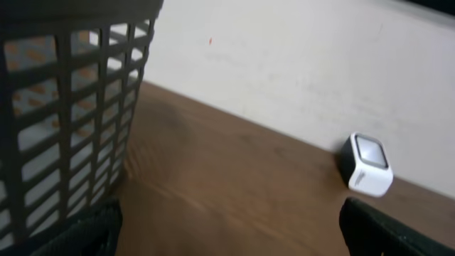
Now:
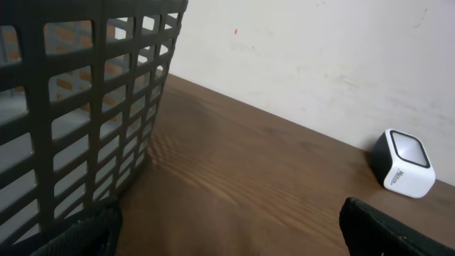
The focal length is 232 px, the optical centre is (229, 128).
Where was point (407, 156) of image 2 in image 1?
[368, 158]
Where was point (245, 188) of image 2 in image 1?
[219, 196]
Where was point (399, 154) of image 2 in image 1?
[362, 157]
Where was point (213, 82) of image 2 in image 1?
[190, 89]
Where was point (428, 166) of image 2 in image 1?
[387, 167]
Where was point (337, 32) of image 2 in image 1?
[305, 43]
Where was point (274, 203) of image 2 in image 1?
[246, 209]
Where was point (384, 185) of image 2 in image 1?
[349, 186]
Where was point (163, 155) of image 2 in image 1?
[139, 166]
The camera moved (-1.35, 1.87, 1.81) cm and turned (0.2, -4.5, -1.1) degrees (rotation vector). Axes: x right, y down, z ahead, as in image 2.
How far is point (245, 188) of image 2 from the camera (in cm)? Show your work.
In image 1: (219, 196)
Lens distortion: small
Without the rotation = (219, 196) rotated by (-0.2, 4.5, 1.1) degrees = (236, 197)
Shift in x = 236 - 245 = -9 px, too small to triangulate
Estimated depth ≈ 36.0 cm
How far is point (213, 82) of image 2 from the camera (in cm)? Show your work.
In image 1: (190, 89)
Lens distortion: small
Without the rotation = (190, 89) rotated by (-0.2, 4.5, 1.1) degrees = (209, 90)
Shift in y = 90 - 82 = 8 px, too small to triangulate
Estimated depth ≈ 65.1 cm
